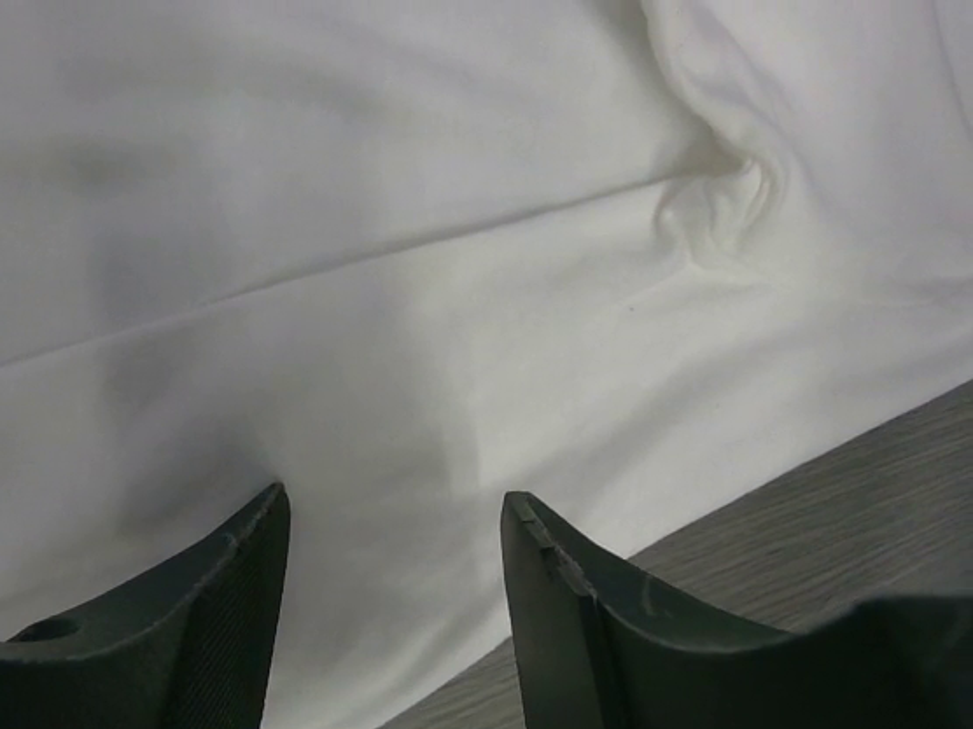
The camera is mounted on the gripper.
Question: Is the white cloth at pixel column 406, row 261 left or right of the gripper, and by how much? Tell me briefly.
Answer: 0.2 centimeters to the right, more or less.

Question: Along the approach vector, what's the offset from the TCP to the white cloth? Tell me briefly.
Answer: Looks like 4.2 centimeters.

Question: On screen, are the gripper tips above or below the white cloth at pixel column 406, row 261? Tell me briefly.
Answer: The gripper tips appear below the white cloth at pixel column 406, row 261 in the photo.

